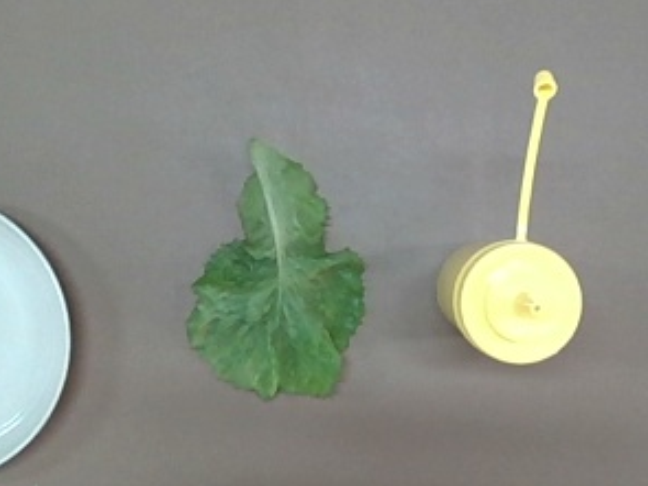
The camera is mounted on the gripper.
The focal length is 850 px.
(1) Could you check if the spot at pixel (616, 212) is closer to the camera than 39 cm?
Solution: No
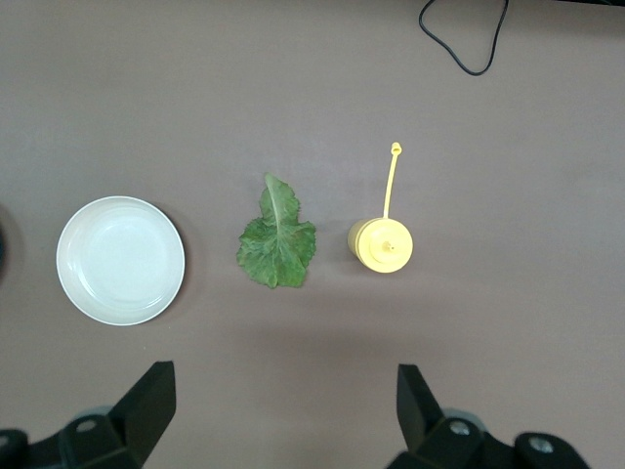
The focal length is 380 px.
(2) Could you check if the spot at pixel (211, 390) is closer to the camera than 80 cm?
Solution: Yes
